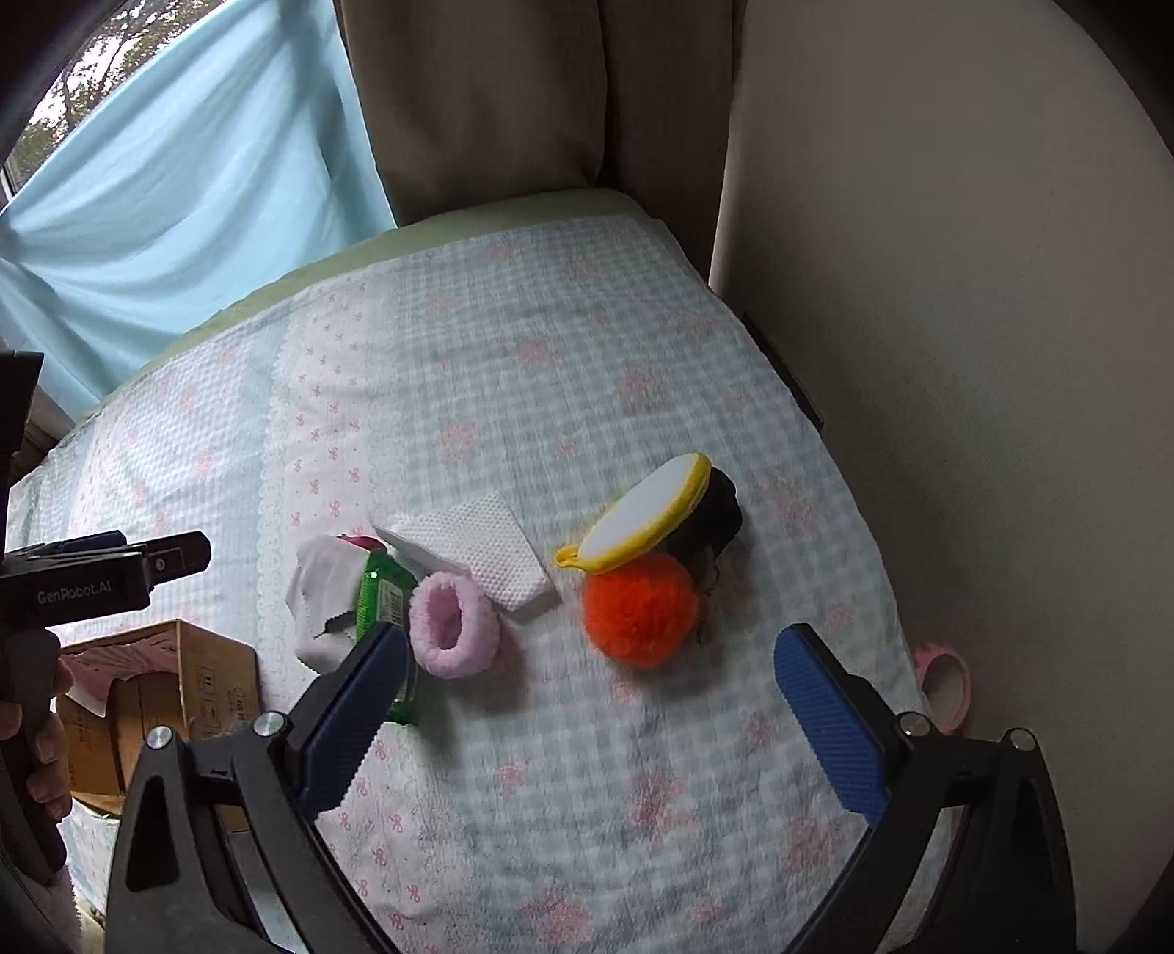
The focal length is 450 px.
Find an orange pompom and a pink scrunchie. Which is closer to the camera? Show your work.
Orange pompom: pixel (642, 607), depth ≈ 25.5 cm
Pink scrunchie: pixel (450, 614), depth ≈ 28.8 cm
Depths: 25.5 < 28.8
Closer: orange pompom
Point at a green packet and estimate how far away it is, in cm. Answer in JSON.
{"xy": [385, 591], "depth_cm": 27.3}
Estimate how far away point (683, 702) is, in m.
0.284
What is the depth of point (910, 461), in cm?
42.1
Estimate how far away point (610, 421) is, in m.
0.388
